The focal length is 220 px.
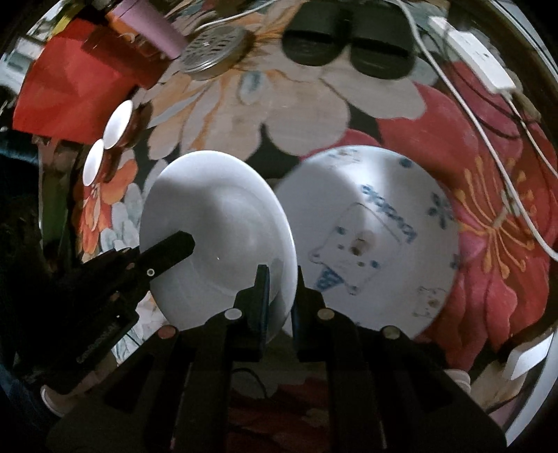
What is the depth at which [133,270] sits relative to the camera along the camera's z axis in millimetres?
106

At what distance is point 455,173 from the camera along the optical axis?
182mm

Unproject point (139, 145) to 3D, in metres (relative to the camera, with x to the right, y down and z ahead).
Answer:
(-0.271, -0.153, 0.345)

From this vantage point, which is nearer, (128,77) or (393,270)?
(393,270)

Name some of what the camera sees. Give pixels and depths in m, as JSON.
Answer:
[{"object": "plain white plate", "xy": [216, 209], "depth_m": 0.135}]

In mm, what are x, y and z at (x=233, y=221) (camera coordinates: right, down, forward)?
(-27, 0, 136)

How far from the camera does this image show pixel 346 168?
7.15 inches

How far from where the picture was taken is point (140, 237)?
0.124 m

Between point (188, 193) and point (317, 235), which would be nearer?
point (188, 193)

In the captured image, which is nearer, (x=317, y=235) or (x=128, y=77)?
(x=317, y=235)

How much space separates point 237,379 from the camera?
23.9cm

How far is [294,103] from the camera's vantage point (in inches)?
9.88

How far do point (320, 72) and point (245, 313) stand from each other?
30.5 cm

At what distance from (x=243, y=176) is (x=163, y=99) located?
1.285 ft

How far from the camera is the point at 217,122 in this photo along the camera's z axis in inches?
11.26

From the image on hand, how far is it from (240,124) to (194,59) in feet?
0.585

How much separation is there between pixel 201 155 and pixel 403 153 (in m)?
0.216

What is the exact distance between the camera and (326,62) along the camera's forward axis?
239 mm
